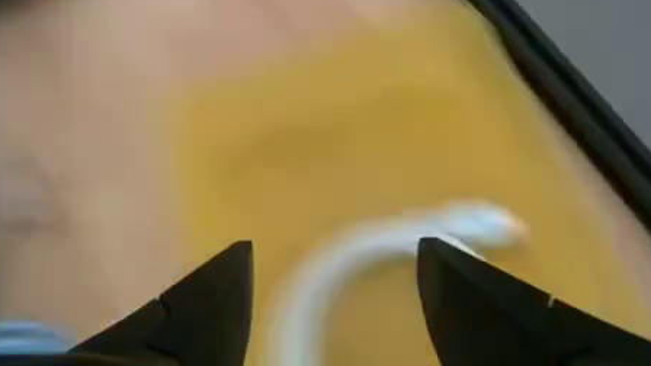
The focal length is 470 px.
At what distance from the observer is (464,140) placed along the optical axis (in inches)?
12.56

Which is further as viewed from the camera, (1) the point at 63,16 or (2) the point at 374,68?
(1) the point at 63,16

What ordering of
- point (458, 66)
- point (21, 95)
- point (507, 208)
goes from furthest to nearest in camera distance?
point (21, 95) → point (458, 66) → point (507, 208)

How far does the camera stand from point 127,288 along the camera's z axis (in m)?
0.311

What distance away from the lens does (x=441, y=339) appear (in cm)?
9.5

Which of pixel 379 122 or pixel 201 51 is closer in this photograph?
pixel 379 122

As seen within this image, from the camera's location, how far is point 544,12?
1.167ft

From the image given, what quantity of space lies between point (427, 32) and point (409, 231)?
0.517 ft

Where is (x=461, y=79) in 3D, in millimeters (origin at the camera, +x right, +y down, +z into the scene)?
(94, -73, 336)

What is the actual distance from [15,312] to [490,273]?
0.344m

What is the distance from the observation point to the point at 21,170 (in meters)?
0.358

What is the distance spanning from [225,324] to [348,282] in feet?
0.734

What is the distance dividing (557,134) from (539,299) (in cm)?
26.7

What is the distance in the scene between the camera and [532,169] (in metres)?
0.306

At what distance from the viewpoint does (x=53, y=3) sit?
0.424 m

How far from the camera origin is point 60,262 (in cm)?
32.4

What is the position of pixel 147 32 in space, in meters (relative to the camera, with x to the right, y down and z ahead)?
(-0.155, -0.130, 0.395)

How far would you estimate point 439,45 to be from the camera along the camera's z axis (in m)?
0.350

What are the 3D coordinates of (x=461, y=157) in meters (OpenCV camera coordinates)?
(0.088, -0.017, 0.315)

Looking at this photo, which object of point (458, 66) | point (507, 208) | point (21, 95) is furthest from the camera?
point (21, 95)

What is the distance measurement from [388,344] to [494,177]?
124 mm

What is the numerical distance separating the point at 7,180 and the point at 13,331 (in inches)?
4.81
